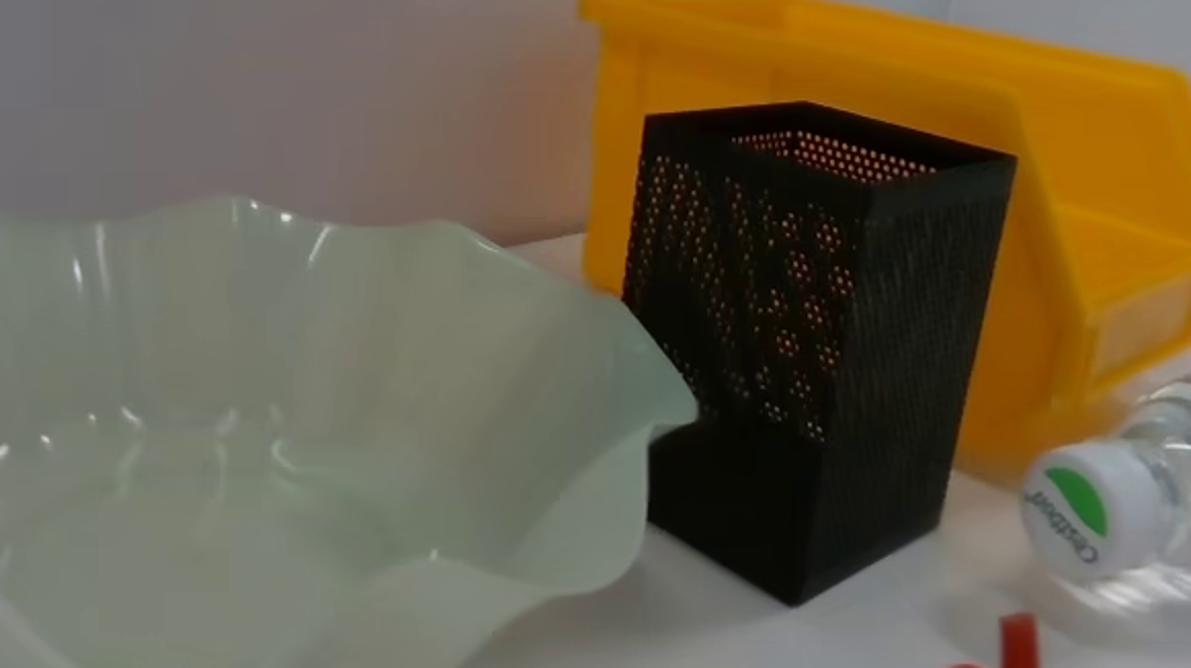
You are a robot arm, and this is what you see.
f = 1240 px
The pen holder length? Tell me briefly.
It comes to about 13.4 cm.

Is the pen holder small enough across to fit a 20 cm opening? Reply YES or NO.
YES

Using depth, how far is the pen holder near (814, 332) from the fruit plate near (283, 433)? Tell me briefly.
roughly 15.4 cm

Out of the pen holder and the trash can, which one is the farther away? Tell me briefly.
The trash can is more distant.

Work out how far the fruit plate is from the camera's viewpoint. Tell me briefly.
About 35.0 cm from the camera.

